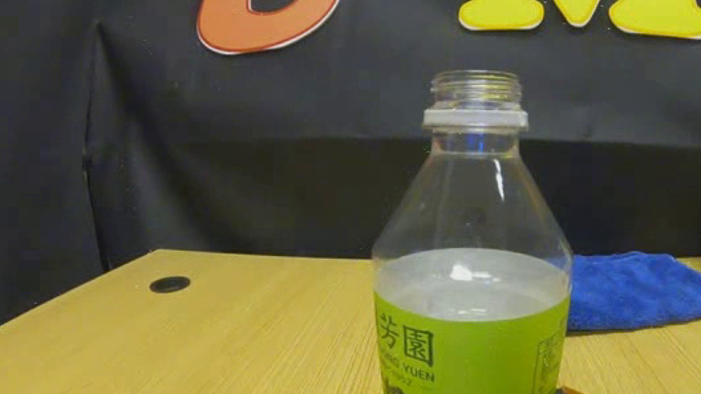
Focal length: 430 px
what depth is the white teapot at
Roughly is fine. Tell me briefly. I'd need a view that shows the white teapot, and this one doesn't.
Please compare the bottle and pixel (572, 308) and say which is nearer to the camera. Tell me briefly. The bottle, by the look of it.
